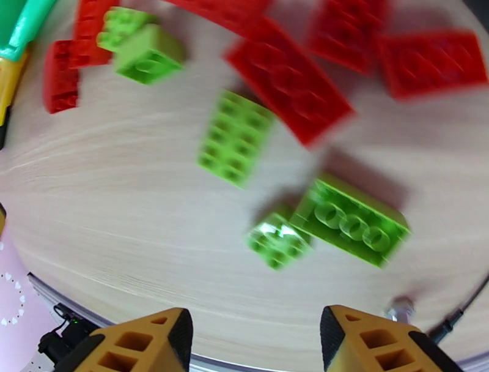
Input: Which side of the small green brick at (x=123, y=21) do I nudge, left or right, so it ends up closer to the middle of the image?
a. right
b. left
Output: b.
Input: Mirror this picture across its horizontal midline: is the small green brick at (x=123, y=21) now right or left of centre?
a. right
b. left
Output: b.
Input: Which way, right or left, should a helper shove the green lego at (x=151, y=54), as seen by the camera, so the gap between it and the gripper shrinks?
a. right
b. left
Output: a.
